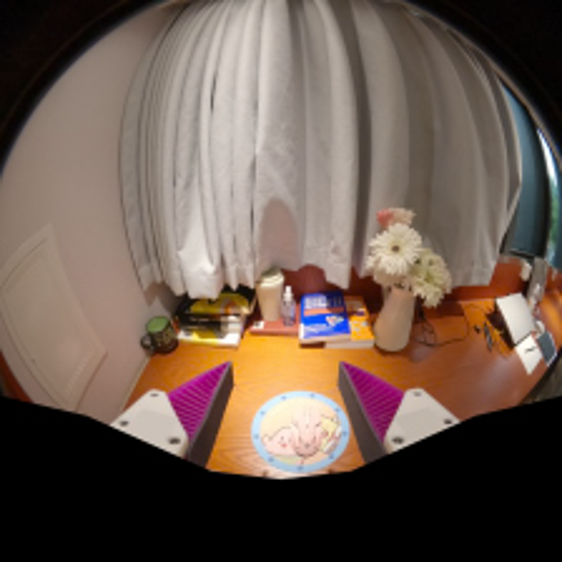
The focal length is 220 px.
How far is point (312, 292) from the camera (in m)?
0.77
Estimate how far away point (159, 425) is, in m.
0.07
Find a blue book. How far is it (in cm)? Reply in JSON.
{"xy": [322, 314], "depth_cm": 66.4}
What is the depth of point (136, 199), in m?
0.49
